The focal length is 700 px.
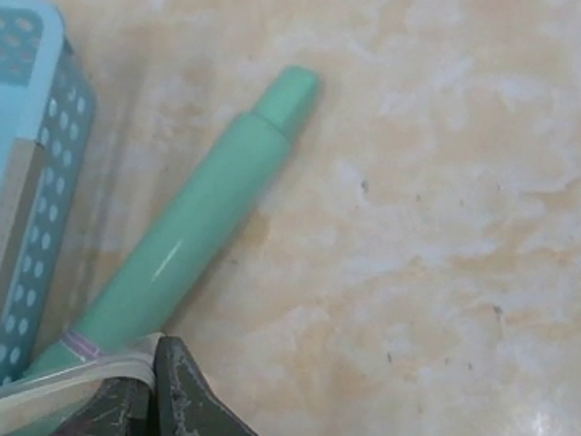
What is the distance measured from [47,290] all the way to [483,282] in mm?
213

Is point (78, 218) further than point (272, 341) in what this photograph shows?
Yes

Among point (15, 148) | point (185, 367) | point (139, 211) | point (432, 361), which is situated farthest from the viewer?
point (139, 211)

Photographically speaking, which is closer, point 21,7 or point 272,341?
point 21,7

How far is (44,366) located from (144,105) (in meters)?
0.150

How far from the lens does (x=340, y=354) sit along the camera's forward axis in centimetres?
33.1

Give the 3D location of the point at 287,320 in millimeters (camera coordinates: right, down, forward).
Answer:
(-3, 50, 337)

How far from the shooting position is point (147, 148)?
0.367 m

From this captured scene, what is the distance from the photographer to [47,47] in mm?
296

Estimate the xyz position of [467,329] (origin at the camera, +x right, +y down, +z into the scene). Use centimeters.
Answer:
(7.8, 5.1, 33.0)

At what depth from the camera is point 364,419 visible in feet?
1.059

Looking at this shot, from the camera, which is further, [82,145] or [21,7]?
[82,145]

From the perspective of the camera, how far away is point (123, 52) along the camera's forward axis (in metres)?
0.384

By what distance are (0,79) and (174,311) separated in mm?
170

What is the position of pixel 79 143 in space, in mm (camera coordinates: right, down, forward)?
(-109, -38, 349)

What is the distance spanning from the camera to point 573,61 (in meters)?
0.359

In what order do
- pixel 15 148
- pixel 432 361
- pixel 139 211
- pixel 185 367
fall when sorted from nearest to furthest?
pixel 185 367 < pixel 15 148 < pixel 432 361 < pixel 139 211

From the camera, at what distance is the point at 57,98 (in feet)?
0.997

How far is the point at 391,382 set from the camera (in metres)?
0.326

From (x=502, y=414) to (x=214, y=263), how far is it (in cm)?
14.8

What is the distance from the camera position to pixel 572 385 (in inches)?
12.62

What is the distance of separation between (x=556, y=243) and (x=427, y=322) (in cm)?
6.7

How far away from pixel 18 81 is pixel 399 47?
0.680 feet
